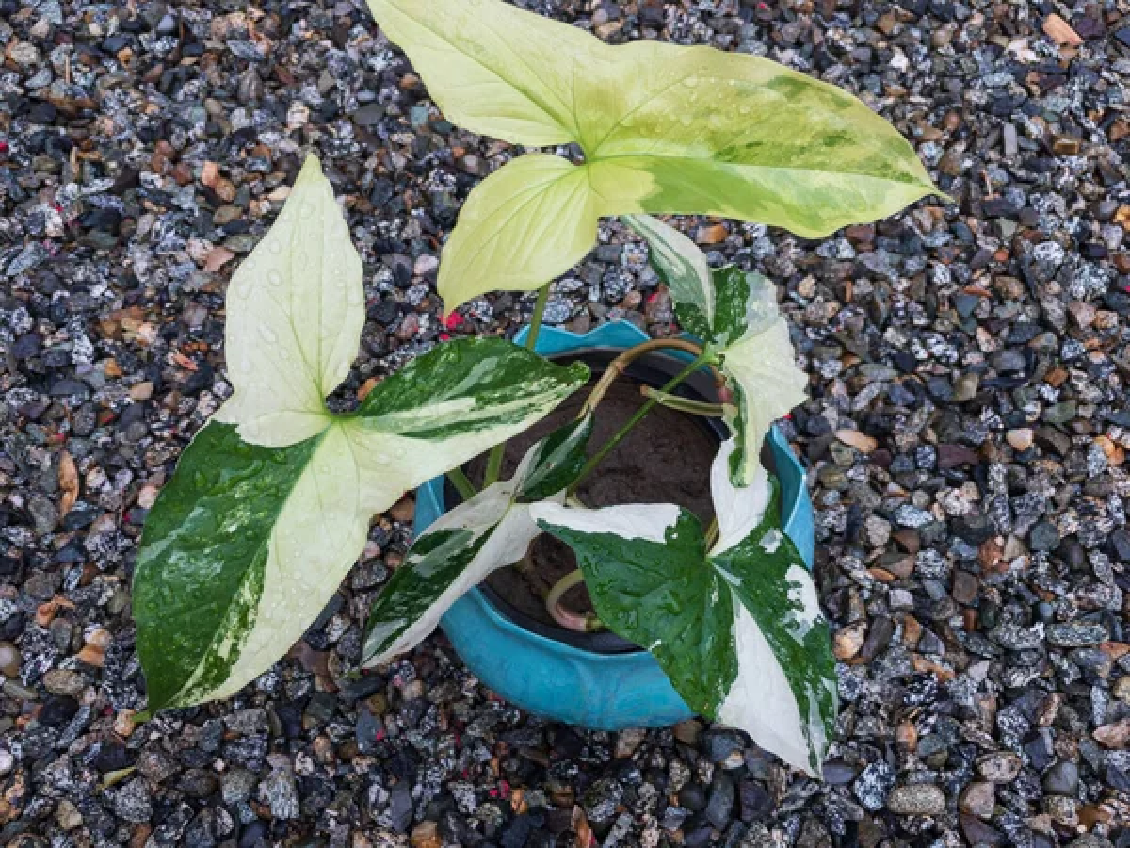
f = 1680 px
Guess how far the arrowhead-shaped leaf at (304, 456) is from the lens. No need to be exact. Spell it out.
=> fifty-five centimetres
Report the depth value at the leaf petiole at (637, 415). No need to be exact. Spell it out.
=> sixty-five centimetres
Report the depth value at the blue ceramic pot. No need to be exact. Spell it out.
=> sixty-seven centimetres
